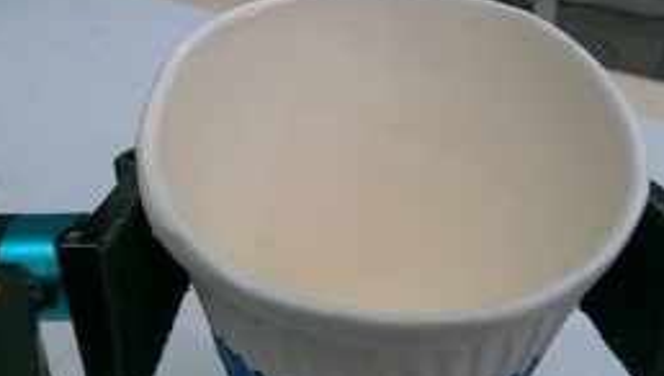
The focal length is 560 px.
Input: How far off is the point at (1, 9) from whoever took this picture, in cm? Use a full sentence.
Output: The camera is separated from the point at (1, 9) by 44.5 cm.
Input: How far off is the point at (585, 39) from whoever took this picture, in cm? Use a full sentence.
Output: The camera is separated from the point at (585, 39) by 166.8 cm.
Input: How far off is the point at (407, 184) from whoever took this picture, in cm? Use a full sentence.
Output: The camera is separated from the point at (407, 184) by 11.6 cm.
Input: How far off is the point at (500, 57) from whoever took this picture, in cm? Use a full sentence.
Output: The camera is separated from the point at (500, 57) by 9.9 cm.
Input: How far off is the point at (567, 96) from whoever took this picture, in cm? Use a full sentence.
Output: The camera is separated from the point at (567, 96) by 9.1 cm.
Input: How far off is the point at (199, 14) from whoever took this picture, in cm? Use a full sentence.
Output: The camera is separated from the point at (199, 14) by 42.9 cm.
